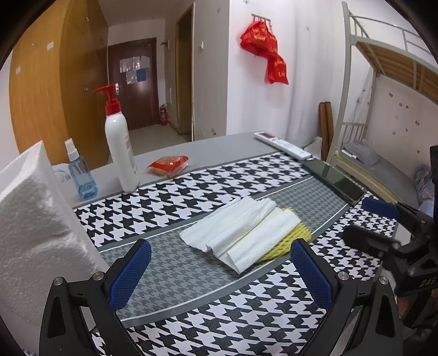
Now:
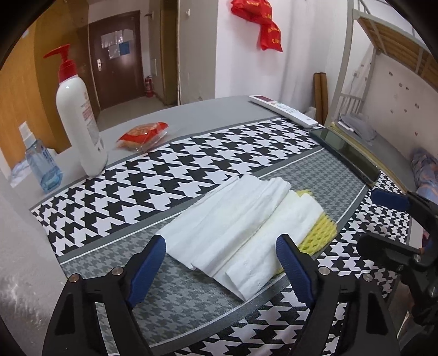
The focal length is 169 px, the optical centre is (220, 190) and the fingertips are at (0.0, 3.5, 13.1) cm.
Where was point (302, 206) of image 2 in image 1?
[283, 217]
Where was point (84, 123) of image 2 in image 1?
[126, 151]
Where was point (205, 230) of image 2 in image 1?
[214, 230]
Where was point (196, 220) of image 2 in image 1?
[209, 225]
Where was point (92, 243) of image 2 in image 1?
[130, 238]
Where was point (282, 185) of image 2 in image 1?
[269, 203]
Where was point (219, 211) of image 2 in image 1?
[224, 219]
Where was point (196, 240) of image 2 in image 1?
[208, 237]
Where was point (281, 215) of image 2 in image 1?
[267, 222]
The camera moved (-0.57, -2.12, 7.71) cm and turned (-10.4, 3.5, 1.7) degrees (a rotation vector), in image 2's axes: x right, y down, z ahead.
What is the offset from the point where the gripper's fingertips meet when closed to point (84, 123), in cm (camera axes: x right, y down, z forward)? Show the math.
Same point in image 1: (126, 151)
Lens distortion: too large to triangulate
Depth by eye ≈ 14.8 cm
Right of the camera ≈ -17.1 cm
Down from the camera ≈ -8.4 cm
From the fingertips = (right, down, depth) − fingertips = (-17.1, -8.4, 14.8) − (0.0, 3.5, 13.1) = (-17.1, -11.9, 1.7) cm
Would closing now pinch that exact spot? no
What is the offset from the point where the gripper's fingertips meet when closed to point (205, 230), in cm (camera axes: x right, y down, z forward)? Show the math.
Same point in image 1: (214, 230)
Lens distortion: small
Corrected for the turn = (214, 230) rotated by (10.4, -3.5, -1.7) degrees = (205, 199)
Parallax in y = 199 − 230 = -31 px
Pixels from centre = 199 − 190 = 9 px
Depth = (focal length × move down − pixels from centre × move ahead) ÷ parallax = (169 × (-2.12) − 9 × 7.71) ÷ (-31) = (-358.28 − 69.39) ÷ (-31) = -427.67 ÷ (-31) = 13.8 cm
Right of the camera = (x − centre x) × depth ÷ focal length = (205 − 220) × 13.8 ÷ 169 = -1.2 cm
Down from the camera = (y − centre y) × depth ÷ focal length = (230 − 190) × 13.8 ÷ 169 = 3.3 cm
From the fingertips = (right, down, depth) − fingertips = (-1.2, 3.3, 13.8) − (0.0, 3.5, 13.1) = (-1.2, -0.2, 0.7) cm
Would closing now pinch that exact spot? maybe
